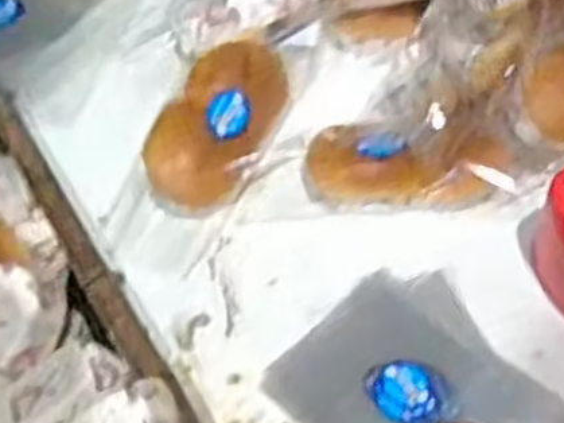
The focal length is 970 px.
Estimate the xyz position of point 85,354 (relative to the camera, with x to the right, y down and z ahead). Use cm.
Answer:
(-12.8, 9.8, 70.8)

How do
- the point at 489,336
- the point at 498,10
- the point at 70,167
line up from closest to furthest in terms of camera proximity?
1. the point at 498,10
2. the point at 489,336
3. the point at 70,167

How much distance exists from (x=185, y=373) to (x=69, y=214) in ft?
0.549

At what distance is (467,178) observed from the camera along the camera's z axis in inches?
27.29

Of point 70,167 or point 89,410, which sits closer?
point 89,410

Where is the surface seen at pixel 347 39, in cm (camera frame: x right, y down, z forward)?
(5.5, -14.1, 80.0)

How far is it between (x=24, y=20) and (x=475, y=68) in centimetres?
43.0

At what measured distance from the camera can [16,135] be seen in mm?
837

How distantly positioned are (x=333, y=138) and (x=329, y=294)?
0.113 m

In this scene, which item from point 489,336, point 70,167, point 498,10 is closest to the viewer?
point 498,10

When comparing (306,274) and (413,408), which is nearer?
(413,408)

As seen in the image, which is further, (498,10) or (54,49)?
(54,49)

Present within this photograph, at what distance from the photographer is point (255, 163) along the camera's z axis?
2.429ft

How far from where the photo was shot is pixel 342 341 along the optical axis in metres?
0.674

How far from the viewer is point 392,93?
0.721 meters

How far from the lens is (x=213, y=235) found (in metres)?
0.743

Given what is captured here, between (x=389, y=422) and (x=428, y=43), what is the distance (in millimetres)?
272

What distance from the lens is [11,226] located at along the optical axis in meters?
0.802

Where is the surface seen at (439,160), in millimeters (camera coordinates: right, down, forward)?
(113, -36, 690)

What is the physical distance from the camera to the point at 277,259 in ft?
2.405

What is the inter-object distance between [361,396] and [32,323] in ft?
0.782

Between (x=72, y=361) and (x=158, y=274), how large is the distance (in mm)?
83

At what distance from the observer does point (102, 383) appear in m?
0.693
